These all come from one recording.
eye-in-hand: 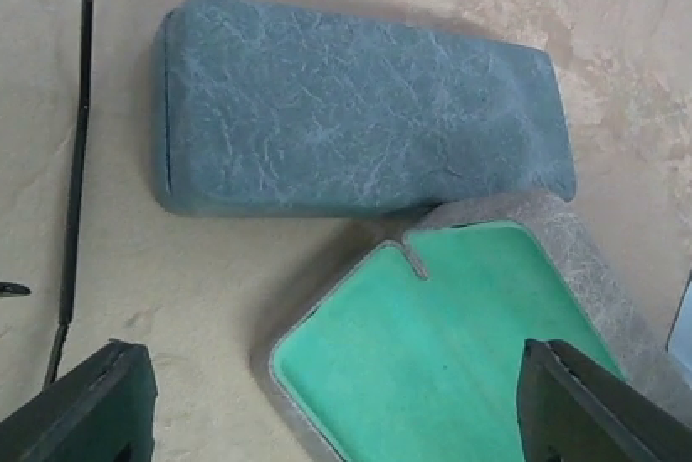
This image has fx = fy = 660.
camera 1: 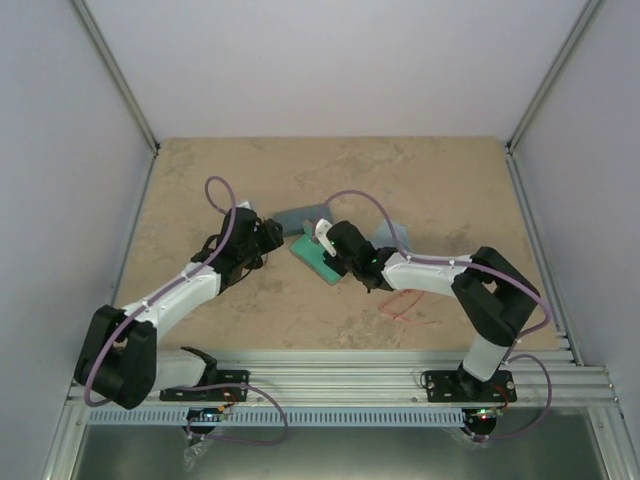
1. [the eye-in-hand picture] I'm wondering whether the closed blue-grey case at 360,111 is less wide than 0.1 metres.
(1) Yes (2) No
(1)
